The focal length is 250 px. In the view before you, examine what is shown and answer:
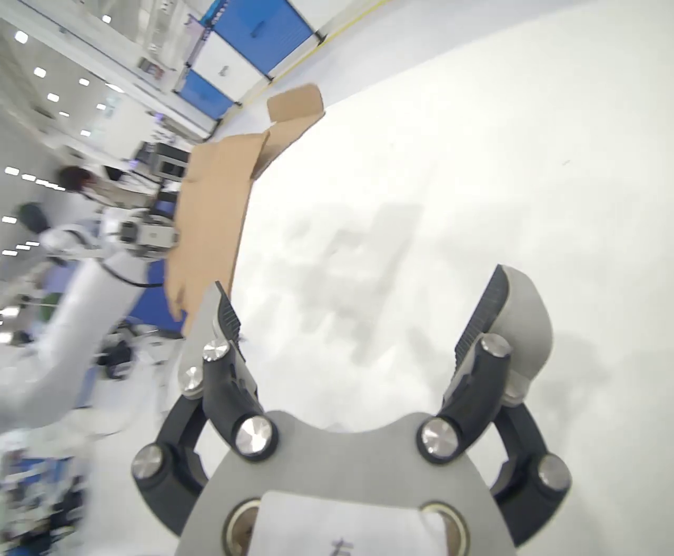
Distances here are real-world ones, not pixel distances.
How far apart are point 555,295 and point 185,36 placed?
6012 millimetres

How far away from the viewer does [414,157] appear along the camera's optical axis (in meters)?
0.379

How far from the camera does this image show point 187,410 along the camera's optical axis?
0.076m

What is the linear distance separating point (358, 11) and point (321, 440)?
415.3 centimetres

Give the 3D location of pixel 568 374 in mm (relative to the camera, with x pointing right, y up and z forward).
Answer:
(168, -80, 188)

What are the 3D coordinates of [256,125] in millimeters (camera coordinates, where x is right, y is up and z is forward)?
(-1363, 2165, 3752)

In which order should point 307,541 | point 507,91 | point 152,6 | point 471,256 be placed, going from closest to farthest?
1. point 307,541
2. point 471,256
3. point 507,91
4. point 152,6

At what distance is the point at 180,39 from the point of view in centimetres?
388.6

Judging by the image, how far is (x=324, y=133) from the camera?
609mm

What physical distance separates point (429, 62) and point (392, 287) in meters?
0.416

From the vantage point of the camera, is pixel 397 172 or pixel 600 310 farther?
pixel 397 172

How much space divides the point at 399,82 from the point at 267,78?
4.963 metres

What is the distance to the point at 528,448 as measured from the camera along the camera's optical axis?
68 mm

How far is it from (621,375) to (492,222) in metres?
0.163

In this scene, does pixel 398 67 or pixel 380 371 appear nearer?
pixel 380 371

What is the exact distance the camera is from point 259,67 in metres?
4.006

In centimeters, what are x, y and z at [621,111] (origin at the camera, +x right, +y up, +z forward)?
(25.9, 14.9, 22.0)

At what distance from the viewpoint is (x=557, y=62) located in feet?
0.917

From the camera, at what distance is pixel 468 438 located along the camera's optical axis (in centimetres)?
6.1

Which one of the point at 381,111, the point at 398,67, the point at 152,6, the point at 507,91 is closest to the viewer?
the point at 507,91

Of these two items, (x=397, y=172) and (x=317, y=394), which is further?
(x=397, y=172)

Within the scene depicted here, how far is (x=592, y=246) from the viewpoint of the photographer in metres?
0.205

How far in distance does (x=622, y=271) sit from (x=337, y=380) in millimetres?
296
